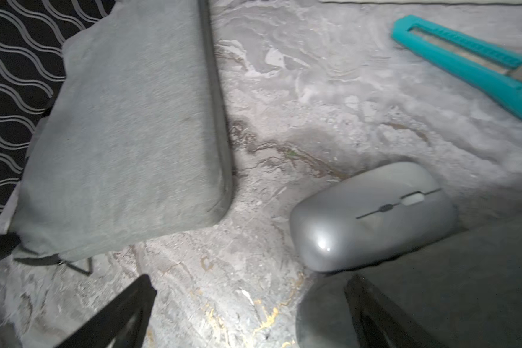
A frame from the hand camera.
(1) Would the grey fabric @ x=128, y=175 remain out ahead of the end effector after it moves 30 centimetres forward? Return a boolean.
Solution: false
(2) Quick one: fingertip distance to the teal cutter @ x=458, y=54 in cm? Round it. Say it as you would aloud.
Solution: twenty-three centimetres
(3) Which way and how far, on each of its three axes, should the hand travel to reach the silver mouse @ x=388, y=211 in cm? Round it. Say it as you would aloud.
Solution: right by nine centimetres, up by one centimetre, forward by five centimetres
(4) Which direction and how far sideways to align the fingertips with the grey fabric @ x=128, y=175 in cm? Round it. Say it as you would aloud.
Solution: left by fifteen centimetres
